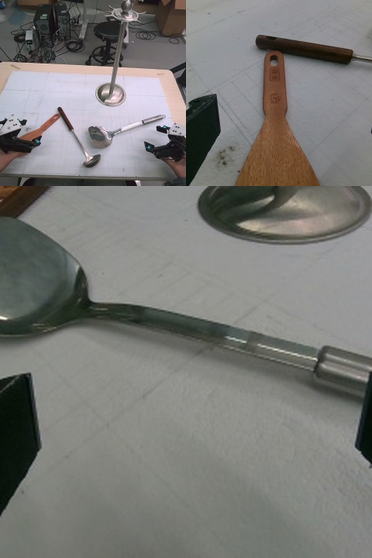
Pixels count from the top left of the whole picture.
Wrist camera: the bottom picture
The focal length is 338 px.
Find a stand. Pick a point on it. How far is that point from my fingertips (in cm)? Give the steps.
Where the fingertips would meet: at (188, 396), depth ~ 11.2 cm
Stand: at (285, 209), depth ~ 27.2 cm
Forward = object depth - fingertip depth = 27.2 - 11.2 = 16.0 cm
Right of the fingertips ~ 9.2 cm
Down from the fingertips ~ -13.9 cm
Distance = sqrt(forward**2 + right**2 + down**2) = sqrt(16.0**2 + 9.2**2 + (-13.9)**2) = 23.1 cm
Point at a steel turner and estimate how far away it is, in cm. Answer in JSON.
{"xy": [17, 281], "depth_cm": 21.5}
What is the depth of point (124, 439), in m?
0.16
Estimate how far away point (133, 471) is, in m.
0.15
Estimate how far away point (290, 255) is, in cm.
24.1
